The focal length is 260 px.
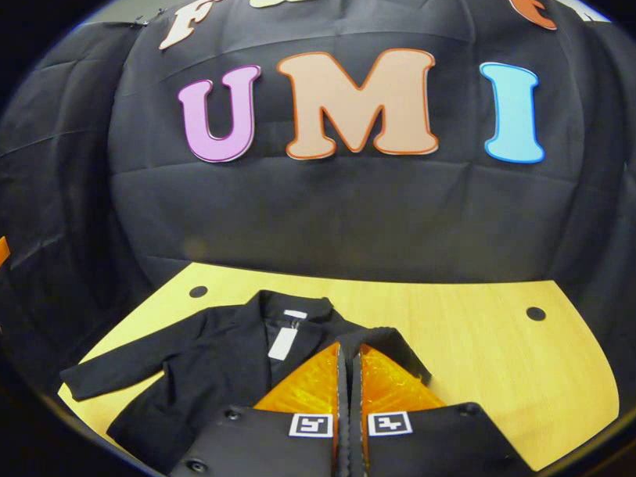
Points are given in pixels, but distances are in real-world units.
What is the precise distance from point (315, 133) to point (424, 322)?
540 mm

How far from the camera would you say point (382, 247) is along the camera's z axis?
26.05 inches

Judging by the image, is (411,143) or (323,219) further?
(323,219)

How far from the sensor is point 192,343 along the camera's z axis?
44.3 cm

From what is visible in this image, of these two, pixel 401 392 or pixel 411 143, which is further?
pixel 411 143

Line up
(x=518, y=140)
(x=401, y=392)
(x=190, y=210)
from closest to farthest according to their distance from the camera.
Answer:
(x=401, y=392)
(x=518, y=140)
(x=190, y=210)

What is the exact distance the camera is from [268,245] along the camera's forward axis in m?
0.750

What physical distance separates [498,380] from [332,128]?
2.223ft

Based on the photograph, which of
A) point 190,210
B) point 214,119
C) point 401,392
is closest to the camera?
point 401,392

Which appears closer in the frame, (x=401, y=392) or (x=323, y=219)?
(x=401, y=392)

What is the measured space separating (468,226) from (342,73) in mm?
520

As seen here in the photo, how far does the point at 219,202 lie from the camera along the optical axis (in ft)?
2.379

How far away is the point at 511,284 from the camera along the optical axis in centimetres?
55.5

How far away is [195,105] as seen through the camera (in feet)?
1.971

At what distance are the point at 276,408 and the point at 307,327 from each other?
0.411 metres

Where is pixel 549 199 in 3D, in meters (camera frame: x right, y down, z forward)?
(0.601, -0.133, 0.468)

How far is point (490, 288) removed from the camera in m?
0.555

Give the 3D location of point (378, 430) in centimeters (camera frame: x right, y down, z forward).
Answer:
(1.7, 6.7, 5.6)

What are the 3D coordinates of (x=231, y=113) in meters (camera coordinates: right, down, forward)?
(-0.243, -0.386, 0.601)

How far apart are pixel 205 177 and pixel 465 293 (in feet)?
2.624

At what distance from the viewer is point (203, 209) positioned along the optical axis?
75.0cm

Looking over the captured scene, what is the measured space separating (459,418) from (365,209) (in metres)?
0.600

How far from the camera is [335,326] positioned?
47.2 cm
